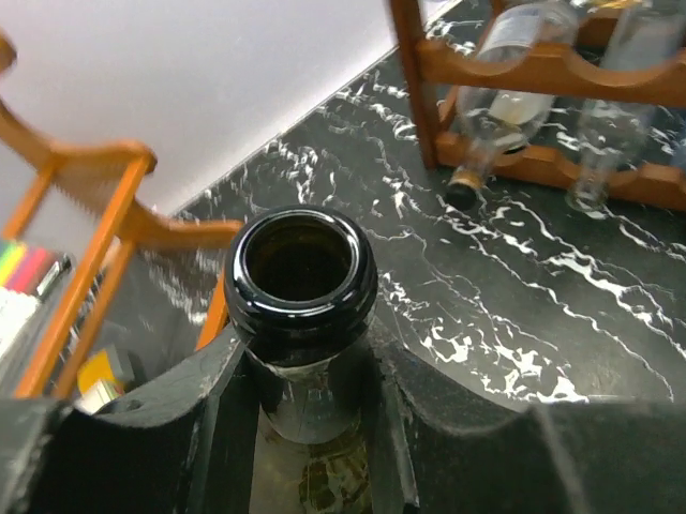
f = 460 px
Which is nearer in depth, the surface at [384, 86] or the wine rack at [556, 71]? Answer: the wine rack at [556, 71]
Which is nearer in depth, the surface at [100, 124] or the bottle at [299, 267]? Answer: the bottle at [299, 267]
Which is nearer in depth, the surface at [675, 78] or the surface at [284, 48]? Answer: the surface at [675, 78]
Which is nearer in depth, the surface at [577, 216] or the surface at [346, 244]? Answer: the surface at [346, 244]
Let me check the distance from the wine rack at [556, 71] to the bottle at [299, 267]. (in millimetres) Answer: 330 mm
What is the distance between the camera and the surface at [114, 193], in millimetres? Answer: 433 mm
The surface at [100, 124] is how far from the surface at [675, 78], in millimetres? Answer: 544 mm
